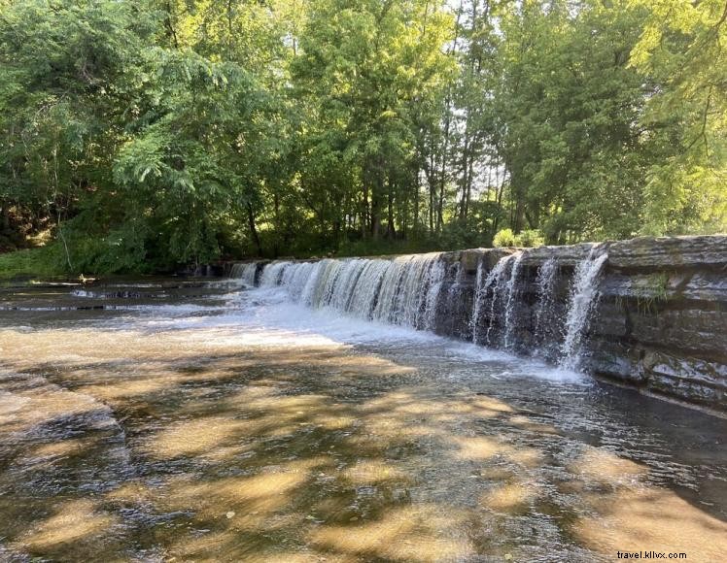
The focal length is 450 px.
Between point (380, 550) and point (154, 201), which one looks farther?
point (154, 201)

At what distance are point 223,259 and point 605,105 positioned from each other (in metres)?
18.4

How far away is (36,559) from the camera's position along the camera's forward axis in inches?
79.4

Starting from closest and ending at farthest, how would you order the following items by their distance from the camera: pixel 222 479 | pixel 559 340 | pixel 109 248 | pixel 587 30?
pixel 222 479
pixel 559 340
pixel 587 30
pixel 109 248

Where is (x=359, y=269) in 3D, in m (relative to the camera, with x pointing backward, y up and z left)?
(-11.59, 0.31, 0.11)

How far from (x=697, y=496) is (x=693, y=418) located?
73.8 inches

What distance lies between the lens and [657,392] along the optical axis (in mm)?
4949

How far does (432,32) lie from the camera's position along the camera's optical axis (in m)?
19.6

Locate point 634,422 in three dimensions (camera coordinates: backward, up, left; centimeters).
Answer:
(-408, -127, -244)

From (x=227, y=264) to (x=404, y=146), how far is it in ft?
31.5

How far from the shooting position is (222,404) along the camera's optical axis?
426 centimetres

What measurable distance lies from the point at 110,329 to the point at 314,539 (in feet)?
25.3

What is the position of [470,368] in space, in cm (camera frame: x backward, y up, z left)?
(-602, -116, -143)

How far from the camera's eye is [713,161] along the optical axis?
9.59m

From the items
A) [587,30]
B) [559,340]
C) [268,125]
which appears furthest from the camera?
[268,125]

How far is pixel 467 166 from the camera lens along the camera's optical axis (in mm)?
21219

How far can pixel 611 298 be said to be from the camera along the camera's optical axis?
5637 millimetres

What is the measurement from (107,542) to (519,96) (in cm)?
1721

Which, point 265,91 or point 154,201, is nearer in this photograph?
point 265,91

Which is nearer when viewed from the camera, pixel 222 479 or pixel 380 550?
pixel 380 550

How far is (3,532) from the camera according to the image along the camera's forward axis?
2.22m

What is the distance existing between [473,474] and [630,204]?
1275 cm

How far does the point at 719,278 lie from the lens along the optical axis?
458 cm
